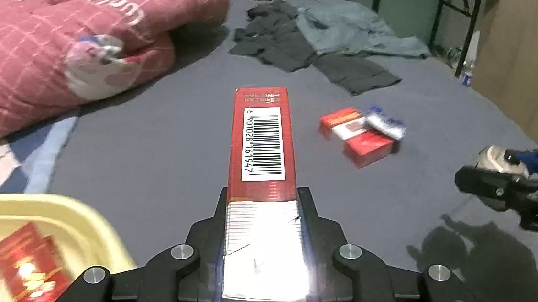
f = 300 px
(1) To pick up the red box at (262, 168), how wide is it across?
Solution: approximately 1 in
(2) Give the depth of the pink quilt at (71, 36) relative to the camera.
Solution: approximately 13 in
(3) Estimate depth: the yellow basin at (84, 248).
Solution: approximately 8 in
